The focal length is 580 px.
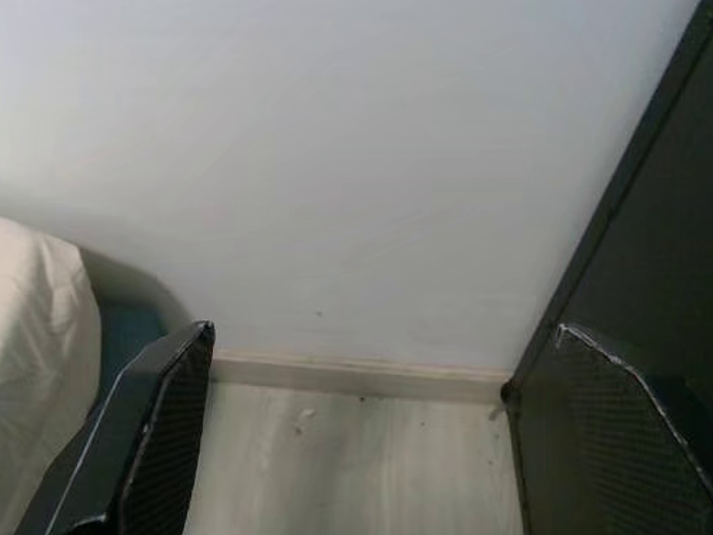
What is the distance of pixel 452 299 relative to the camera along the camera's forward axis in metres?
0.68

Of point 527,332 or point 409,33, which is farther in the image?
point 527,332

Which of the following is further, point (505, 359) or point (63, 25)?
point (505, 359)

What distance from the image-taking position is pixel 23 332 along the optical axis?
505 mm

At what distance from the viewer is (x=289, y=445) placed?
0.82 m

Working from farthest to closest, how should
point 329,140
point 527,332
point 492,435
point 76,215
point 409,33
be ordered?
point 492,435, point 527,332, point 76,215, point 329,140, point 409,33

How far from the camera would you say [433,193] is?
54.7 centimetres

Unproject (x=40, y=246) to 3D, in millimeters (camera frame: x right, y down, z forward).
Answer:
(-301, -20, 549)

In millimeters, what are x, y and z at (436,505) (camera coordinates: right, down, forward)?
(106, 315, 777)

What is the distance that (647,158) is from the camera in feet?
1.46

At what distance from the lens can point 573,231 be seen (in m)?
0.57

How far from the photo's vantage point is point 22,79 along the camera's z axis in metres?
0.48

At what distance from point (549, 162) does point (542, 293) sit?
0.641 feet

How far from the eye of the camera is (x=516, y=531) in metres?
0.76

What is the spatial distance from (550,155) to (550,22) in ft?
0.41

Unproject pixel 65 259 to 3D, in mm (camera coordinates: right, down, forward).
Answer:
(-281, -7, 556)

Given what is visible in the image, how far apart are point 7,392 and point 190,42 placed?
32.3cm

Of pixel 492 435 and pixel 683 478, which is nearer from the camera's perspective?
pixel 683 478

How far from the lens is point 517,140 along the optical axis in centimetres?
49.4

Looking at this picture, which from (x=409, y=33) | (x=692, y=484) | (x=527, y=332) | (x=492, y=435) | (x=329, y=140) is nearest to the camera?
(x=692, y=484)

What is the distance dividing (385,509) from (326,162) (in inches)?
19.16

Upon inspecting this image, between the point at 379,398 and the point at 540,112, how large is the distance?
51.7 cm

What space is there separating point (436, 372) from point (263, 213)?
14.44 inches
